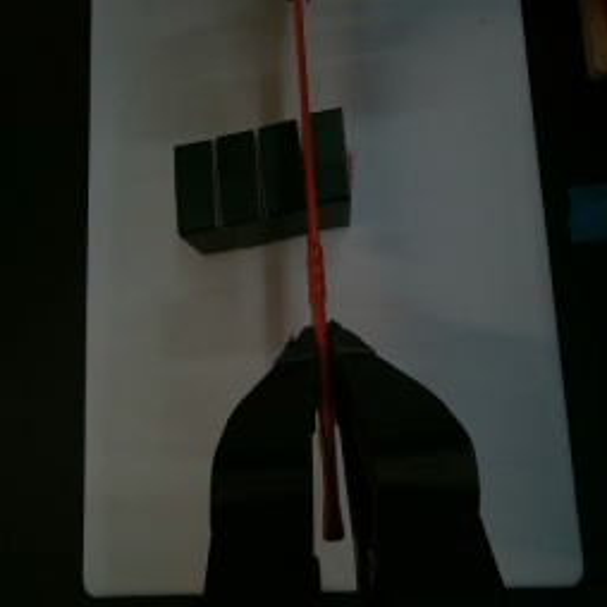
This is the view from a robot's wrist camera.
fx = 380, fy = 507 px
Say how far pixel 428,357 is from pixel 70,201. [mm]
About 231 millimeters, straight-line.
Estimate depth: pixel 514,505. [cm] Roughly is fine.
19 centimeters or so.
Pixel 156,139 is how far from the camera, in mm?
About 235 millimeters from the camera.
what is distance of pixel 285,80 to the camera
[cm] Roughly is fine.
It's 23 centimeters away.
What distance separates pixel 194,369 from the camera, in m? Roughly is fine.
The depth is 0.22 meters.
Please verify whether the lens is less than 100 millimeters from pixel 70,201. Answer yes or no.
no
